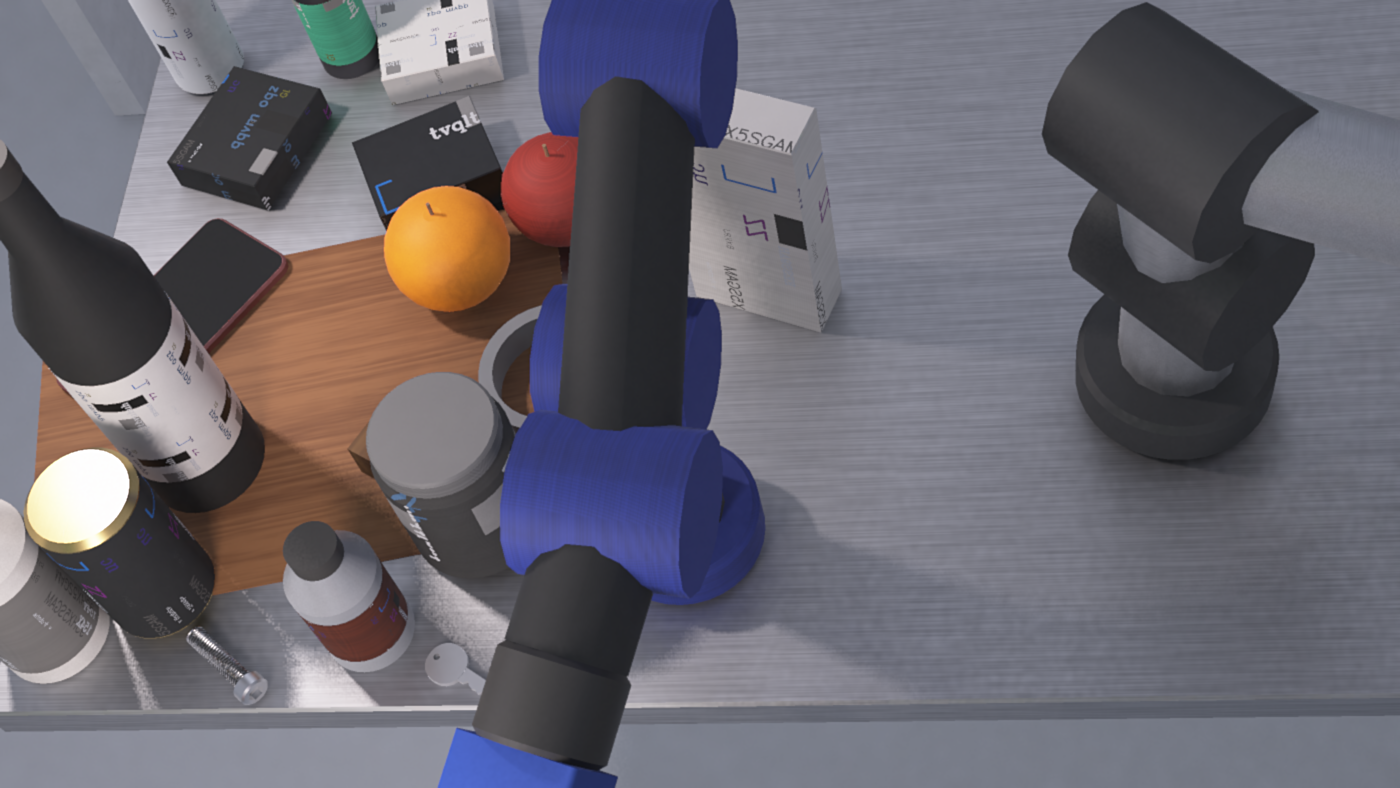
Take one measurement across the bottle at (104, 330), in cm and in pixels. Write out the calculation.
Real span ~ 7.5 cm
Edges: (53, 373), (159, 285)
Apparent span = sqrt((159 - 53)**2 + (373 - 285)**2) = 138 px
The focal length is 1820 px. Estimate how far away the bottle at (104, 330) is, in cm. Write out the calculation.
Depth = focal length * real span / apparent span = 1820 * 7.5 / 138 = 98.9 cm
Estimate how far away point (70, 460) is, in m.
1.013
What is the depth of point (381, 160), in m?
1.216
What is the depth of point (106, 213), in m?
2.519
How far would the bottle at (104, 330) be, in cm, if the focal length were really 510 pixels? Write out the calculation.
Depth = focal length * real span / apparent span = 510 * 7.5 / 138 = 27.7 cm
